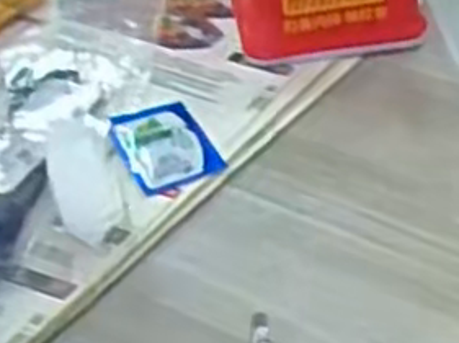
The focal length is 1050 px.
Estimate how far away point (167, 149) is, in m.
0.553
